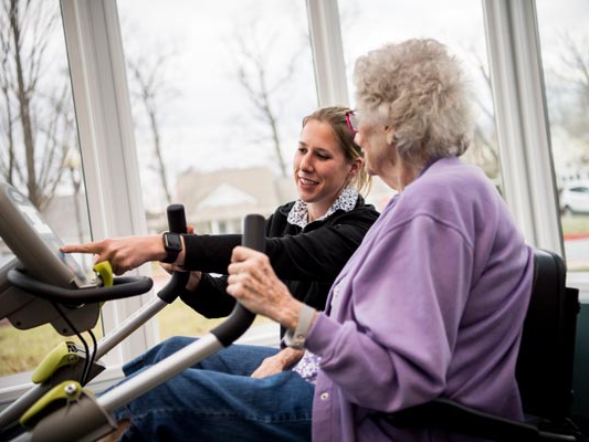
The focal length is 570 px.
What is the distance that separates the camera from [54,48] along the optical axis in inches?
94.2

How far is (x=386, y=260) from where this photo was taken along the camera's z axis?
1.18 m

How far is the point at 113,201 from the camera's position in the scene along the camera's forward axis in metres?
2.44

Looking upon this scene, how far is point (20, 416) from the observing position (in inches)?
53.7

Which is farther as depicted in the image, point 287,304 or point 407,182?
point 407,182

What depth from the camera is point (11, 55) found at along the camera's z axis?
232 cm

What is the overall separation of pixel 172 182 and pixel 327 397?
1.56 metres

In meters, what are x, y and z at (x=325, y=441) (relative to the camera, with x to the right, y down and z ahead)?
(0.07, 0.48, 1.23)

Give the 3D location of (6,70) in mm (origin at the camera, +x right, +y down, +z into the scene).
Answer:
(-1162, -608, 2312)

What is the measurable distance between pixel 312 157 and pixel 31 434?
47.3 inches

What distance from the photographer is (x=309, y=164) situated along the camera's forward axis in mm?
1934

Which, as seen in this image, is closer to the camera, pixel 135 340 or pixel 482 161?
pixel 135 340

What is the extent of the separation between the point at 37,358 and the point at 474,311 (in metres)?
1.85

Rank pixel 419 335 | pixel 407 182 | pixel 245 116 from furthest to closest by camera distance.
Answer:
pixel 245 116
pixel 407 182
pixel 419 335

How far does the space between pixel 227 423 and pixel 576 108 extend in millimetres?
2363

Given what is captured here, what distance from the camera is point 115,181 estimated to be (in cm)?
245

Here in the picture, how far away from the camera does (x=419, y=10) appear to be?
9.97 feet

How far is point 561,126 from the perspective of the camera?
284cm

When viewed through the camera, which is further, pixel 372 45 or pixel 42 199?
pixel 372 45

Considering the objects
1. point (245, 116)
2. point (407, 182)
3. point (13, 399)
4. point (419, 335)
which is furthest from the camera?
point (245, 116)

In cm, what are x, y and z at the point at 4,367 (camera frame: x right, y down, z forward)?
(-115, 58, 229)

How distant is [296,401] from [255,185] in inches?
61.1

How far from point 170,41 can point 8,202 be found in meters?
1.60
